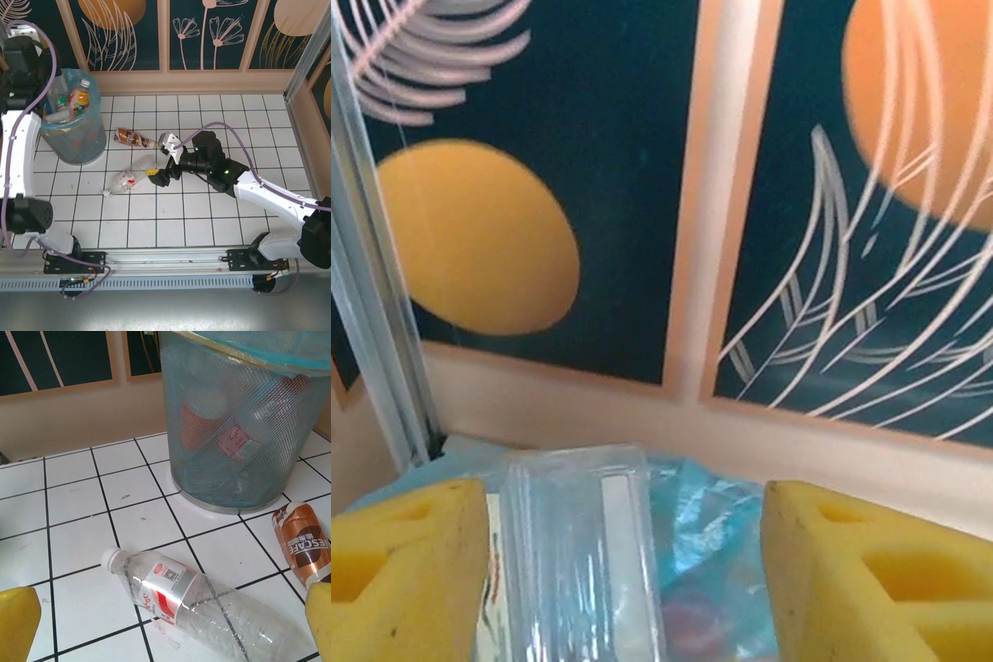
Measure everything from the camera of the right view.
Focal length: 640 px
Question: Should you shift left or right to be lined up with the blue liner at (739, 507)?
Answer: Right

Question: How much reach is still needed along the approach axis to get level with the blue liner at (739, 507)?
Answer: 12.3 cm

